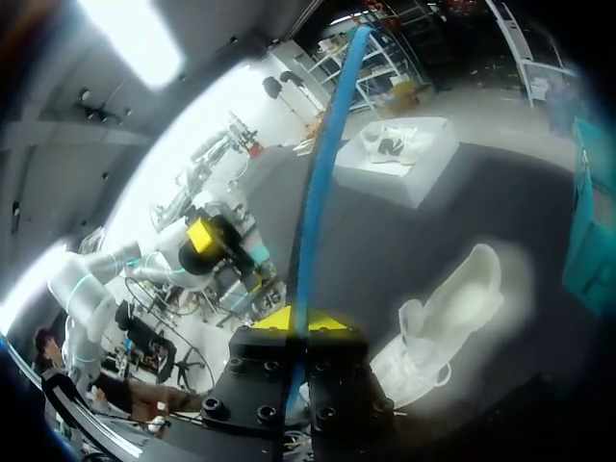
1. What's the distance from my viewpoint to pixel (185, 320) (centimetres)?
That's 300.6 cm.
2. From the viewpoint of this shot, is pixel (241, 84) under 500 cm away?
yes
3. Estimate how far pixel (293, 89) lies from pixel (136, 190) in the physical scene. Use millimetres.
They're about 4188 mm apart.
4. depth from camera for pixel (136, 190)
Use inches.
I'd estimate 125.6 in.
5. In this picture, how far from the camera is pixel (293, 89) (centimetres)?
Somewhere near 388.9 cm.
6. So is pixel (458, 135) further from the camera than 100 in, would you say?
no
